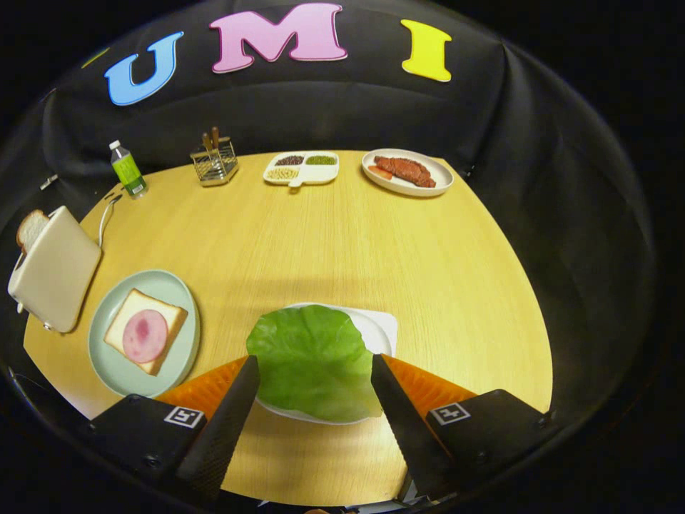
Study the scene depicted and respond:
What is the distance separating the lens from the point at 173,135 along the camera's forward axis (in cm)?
48.8

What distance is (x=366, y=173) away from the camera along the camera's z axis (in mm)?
438

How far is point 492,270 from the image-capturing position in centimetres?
29.8

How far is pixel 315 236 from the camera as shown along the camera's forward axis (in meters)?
0.340

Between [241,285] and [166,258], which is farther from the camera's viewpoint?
[166,258]

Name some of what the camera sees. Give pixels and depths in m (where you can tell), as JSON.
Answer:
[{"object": "white tray", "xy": [381, 330], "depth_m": 0.233}, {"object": "pale green plate", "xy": [177, 288], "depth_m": 0.245}, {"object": "wire utensil holder", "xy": [215, 163]}, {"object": "green-labelled bottle", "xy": [126, 168]}, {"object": "bread slice", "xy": [31, 228]}, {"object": "green lettuce leaf", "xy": [312, 360], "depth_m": 0.175}]

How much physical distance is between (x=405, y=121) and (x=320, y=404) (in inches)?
28.90

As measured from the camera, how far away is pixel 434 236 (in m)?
0.343

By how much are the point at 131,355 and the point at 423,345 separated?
33.6 cm

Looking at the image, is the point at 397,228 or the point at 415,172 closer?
the point at 397,228

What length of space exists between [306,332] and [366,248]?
171 mm

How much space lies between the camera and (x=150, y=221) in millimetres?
372

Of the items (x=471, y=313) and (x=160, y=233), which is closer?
(x=471, y=313)

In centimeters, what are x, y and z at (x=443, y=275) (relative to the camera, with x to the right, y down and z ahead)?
(13.6, 2.6, 29.3)

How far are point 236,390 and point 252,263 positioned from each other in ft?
0.769

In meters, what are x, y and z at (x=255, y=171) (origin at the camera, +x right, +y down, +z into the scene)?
(-0.198, -0.233, 0.490)

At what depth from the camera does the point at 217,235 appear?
1.121 ft

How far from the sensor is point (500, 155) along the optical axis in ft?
1.850
